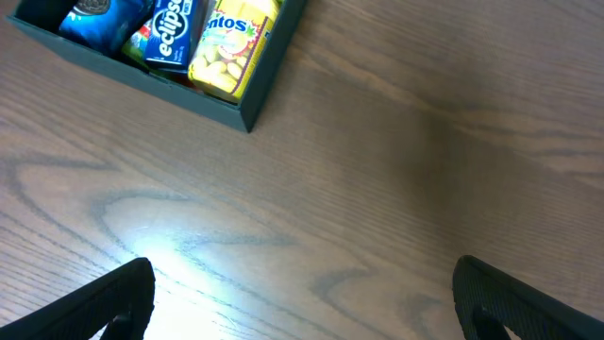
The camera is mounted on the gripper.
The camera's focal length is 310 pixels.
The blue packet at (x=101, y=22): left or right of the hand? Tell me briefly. To center on the blue packet at (x=101, y=22), the arm must translate left.
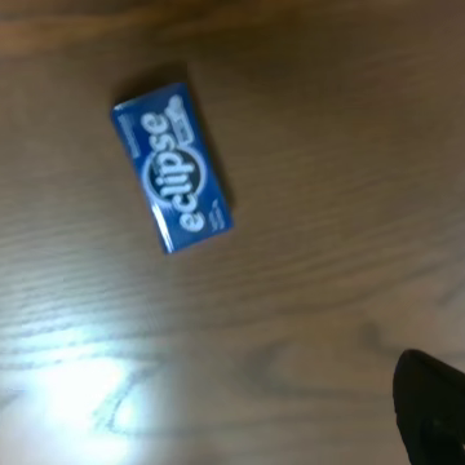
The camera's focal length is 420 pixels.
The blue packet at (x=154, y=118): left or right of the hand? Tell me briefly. To center on the blue packet at (x=154, y=118), the arm must translate left.
